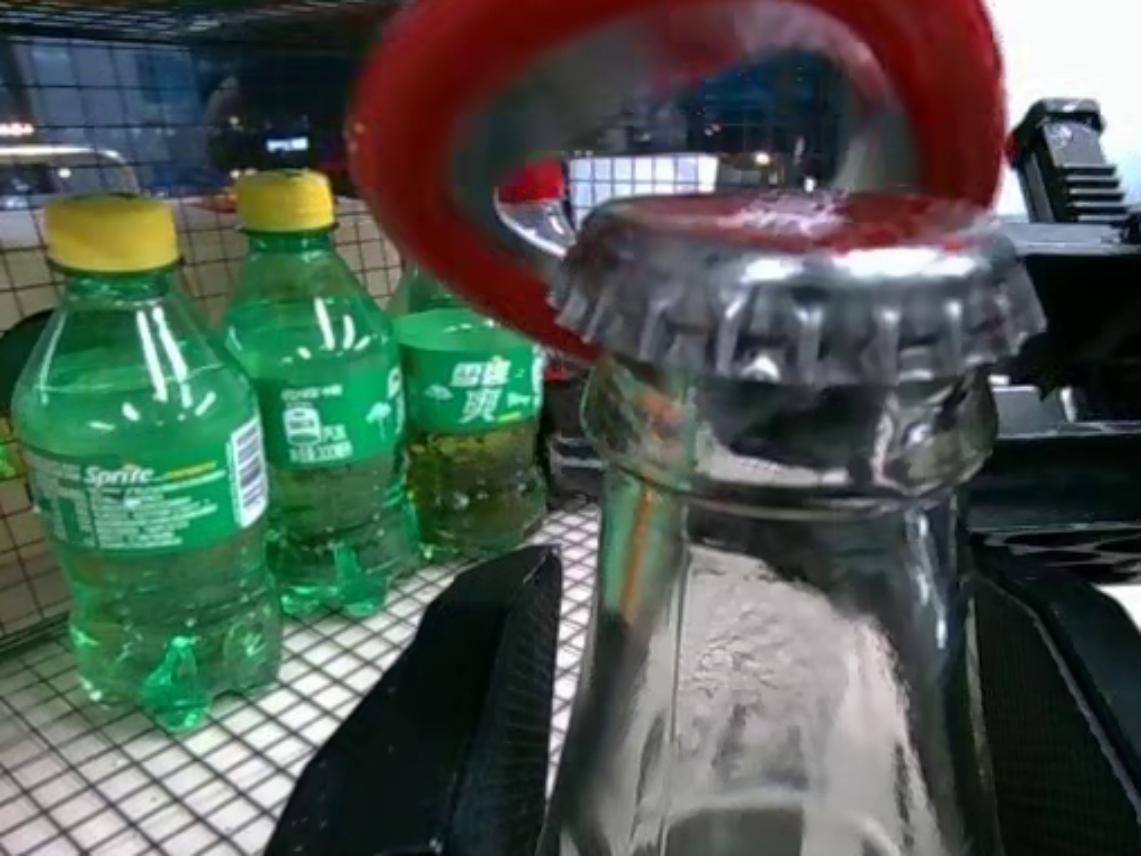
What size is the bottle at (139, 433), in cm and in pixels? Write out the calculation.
True size ≈ 15.9 cm
Edge pixels: (83, 198), (206, 709)
Size in the image = √((206 − 83)² + (709 − 198)²) = 526 px
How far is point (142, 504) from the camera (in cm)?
24.9
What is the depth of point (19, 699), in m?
0.30
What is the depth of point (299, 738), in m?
0.29
